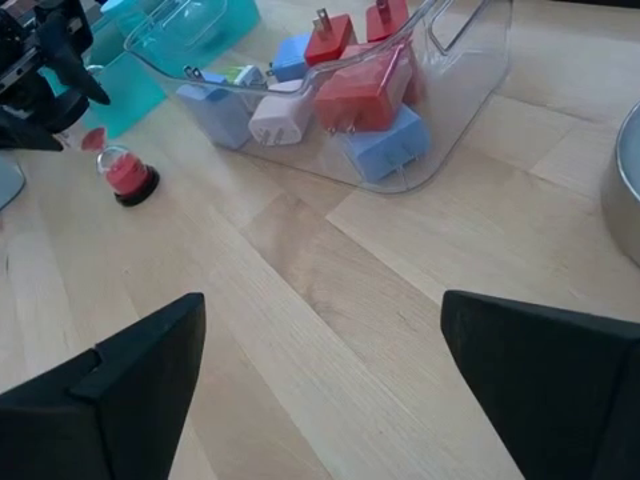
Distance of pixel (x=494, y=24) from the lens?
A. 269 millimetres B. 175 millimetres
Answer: A
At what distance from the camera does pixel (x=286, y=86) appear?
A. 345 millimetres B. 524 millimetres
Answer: A
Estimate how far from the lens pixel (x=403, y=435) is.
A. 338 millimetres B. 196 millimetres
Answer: B
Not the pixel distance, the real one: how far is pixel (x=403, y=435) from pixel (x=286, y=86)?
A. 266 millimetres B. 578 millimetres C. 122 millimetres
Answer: A
